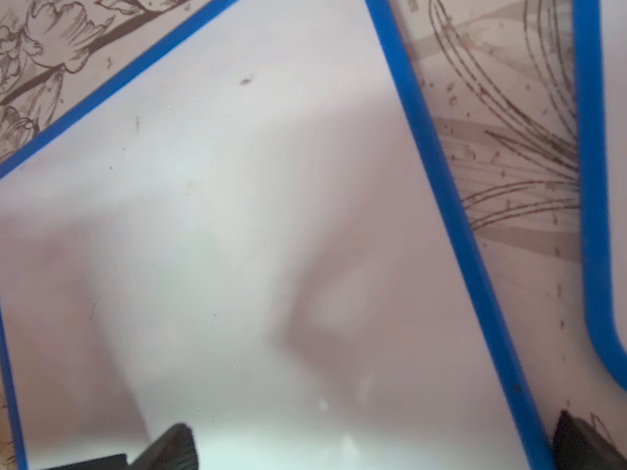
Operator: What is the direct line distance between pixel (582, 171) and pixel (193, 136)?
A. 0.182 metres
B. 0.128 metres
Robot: B
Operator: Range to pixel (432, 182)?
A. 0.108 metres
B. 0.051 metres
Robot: A
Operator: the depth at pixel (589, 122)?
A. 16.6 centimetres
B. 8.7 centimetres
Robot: B
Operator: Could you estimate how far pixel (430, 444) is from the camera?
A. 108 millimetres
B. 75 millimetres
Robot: A
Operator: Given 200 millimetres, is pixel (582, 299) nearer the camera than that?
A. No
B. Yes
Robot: B
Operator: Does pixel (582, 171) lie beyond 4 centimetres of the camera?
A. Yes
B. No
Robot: A
